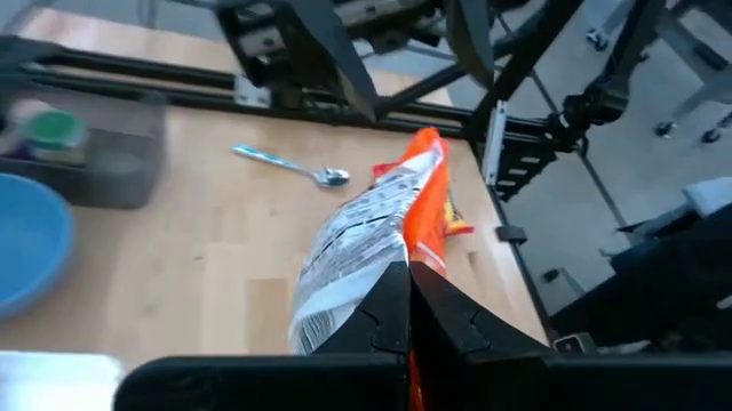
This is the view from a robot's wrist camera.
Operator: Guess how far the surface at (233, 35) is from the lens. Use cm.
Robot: 20.6 cm
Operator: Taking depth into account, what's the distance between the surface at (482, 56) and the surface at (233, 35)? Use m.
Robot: 0.135 m
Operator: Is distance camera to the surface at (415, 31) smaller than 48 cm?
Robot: yes
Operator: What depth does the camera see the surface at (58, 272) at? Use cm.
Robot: 34.1 cm
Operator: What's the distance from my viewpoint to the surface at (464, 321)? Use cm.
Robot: 6.9 cm
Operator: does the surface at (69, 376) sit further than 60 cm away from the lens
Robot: no
